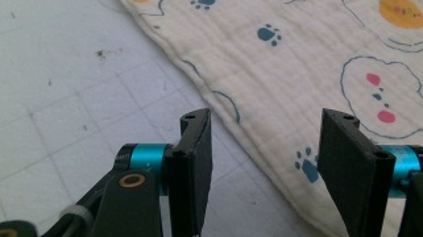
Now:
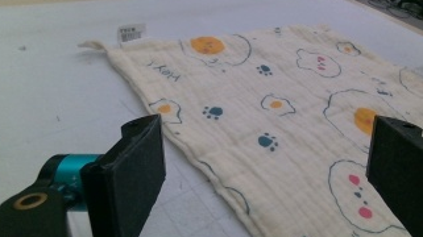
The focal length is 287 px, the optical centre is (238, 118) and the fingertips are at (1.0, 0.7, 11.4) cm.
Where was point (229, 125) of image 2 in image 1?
[223, 16]
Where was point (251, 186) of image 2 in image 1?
[244, 89]
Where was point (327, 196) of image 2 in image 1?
[338, 100]
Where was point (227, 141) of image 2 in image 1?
[218, 35]
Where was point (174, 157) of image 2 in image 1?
[155, 55]
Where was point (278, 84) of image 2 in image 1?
out of view
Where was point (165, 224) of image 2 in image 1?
[145, 130]
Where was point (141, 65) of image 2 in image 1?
out of view
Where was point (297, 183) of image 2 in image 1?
[301, 84]
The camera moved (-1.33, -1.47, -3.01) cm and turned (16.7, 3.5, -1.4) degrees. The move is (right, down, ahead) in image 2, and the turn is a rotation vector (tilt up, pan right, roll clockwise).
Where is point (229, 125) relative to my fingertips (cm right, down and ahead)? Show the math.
Same point in image 1: (223, 16)
Lens distortion: small
Without the rotation = (223, 16) rotated by (-16.7, -3.5, 1.4) degrees = (208, 103)
Disparity in y = 103 - 125 = -22 px
Pixels from centre = 103 - 118 = -15 px
Depth = (focal length * move down - pixels from centre * move ahead) / disparity = (287 * (-1.47) - (-15) * (-3.01)) / (-22) = (-421.89 - 45.15) / (-22) = -467.04 / (-22) = 21.2 cm
Right of the camera = (x - centre x) * depth / focal length = (229 - 238) * 21.2 / 287 = -0.7 cm
Down from the camera = (y - centre y) * depth / focal length = (125 - 118) * 21.2 / 287 = 0.5 cm
Offset = (right, down, depth) - fingertips = (-0.7, 0.5, 21.2) - (1.0, 0.7, 11.4) = (-1.7, -0.2, 9.8) cm
Would the fingertips close on that exact spot? no
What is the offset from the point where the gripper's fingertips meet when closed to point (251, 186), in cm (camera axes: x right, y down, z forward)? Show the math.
Same point in image 1: (244, 89)
Lens distortion: small
Without the rotation = (244, 89) rotated by (-16.7, -3.5, 1.4) degrees = (226, 173)
Disparity in x = 226 - 251 = -25 px
Pixels from centre = 226 - 238 = -12 px
Depth = (focal length * move right - pixels from centre * move ahead) / disparity = (287 * (-1.33) - (-12) * (-3.01)) / (-25) = (-381.71 - 36.12) / (-25) = -417.83 / (-25) = 16.7 cm
Right of the camera = (x - centre x) * depth / focal length = (251 - 238) * 16.7 / 287 = 0.8 cm
Down from the camera = (y - centre y) * depth / focal length = (186 - 118) * 16.7 / 287 = 4.0 cm
Offset = (right, down, depth) - fingertips = (0.8, 4.0, 16.7) - (1.0, 0.7, 11.4) = (-0.2, 3.3, 5.3) cm
Would the fingertips close on that exact spot? no
